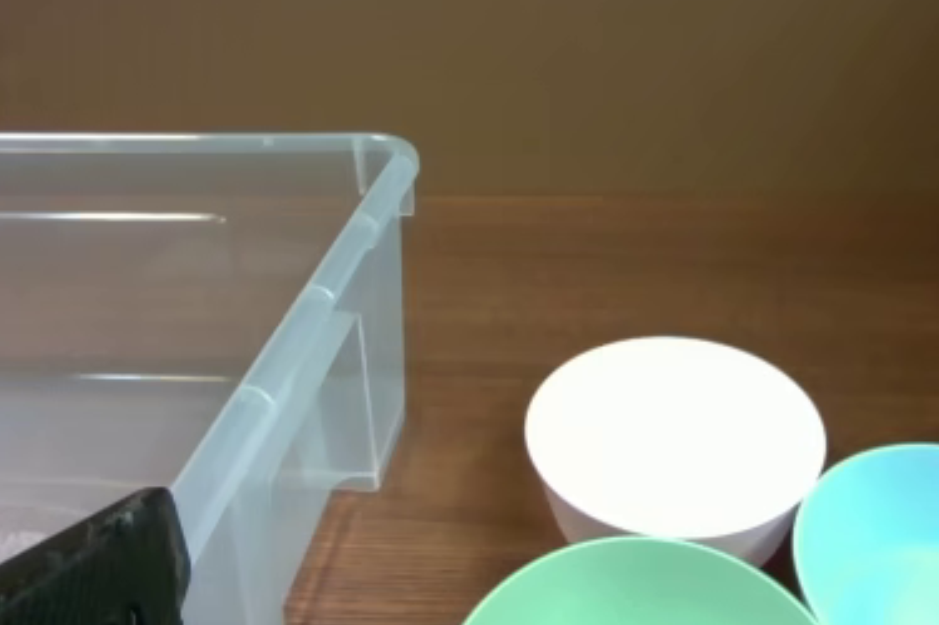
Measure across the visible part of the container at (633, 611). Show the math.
Actual span ≈ 10.3 cm
Edge pixels: (473, 612), (807, 612)
Span in the image = 807 - 473 = 334 px
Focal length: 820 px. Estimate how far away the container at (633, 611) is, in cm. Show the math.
Depth = focal length × actual span / span in the image = 820 × 10.3 / 334 = 25.3 cm
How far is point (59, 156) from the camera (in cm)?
37.6
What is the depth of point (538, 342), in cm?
46.4
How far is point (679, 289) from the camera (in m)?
0.515
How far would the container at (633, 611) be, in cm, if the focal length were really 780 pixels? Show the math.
Depth = focal length × actual span / span in the image = 780 × 10.3 / 334 = 24.1 cm
